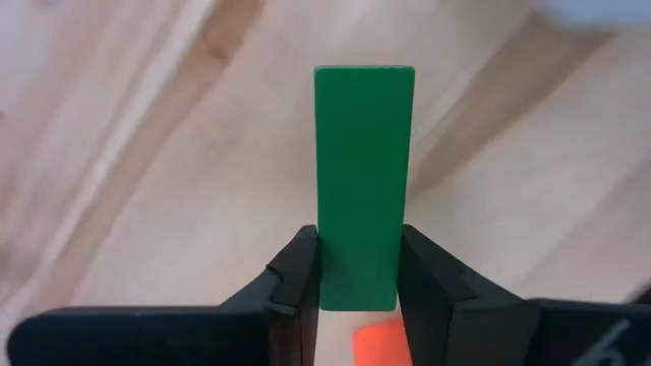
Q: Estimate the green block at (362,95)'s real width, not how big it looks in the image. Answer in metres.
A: 0.023
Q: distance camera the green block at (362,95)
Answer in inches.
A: 3.2
